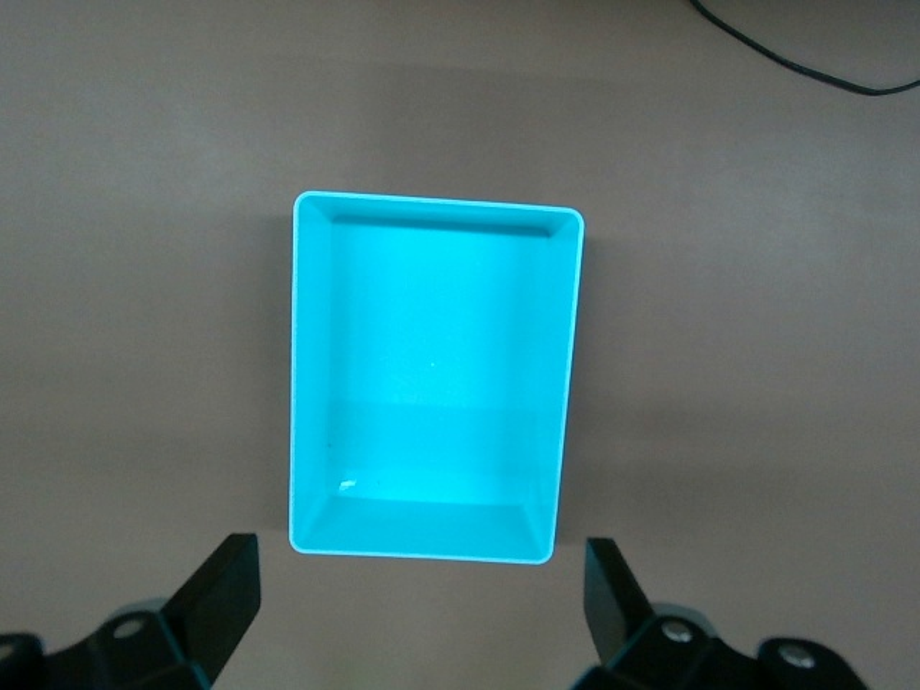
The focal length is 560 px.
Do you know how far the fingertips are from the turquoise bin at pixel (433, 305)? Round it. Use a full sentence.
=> The distance separating the turquoise bin at pixel (433, 305) from the fingertips is 40 cm.
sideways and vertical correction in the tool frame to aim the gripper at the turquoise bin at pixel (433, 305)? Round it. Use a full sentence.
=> The in-plane displacement from the gripper axis to the turquoise bin at pixel (433, 305) amounts to 2 cm to the left and 6 cm up.
